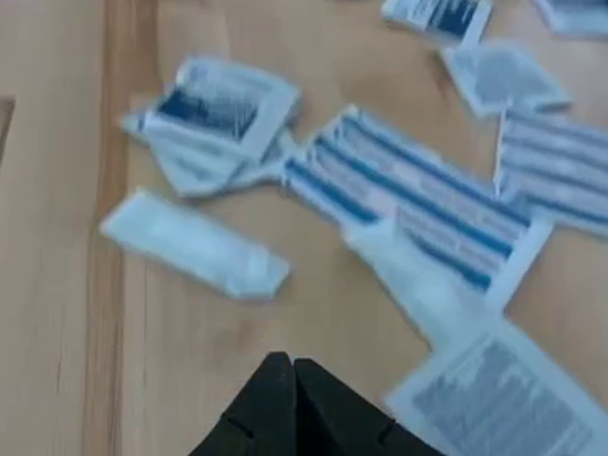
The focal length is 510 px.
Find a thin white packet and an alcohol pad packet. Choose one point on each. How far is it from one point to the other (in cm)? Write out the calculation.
Thin white packet: at (157, 228), depth ≈ 16.6 cm
Alcohol pad packet: at (572, 176), depth ≈ 19.4 cm
Difference across the image ≈ 15.4 cm
Depth difference = 19.4 − 16.6 = 2.8 cm
Total distance = √(difference across the image² + depth difference²) = √(15.4² + 2.8²) = 15.7 cm
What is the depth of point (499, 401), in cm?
13.9
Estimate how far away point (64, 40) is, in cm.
22.2
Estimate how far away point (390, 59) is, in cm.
23.0
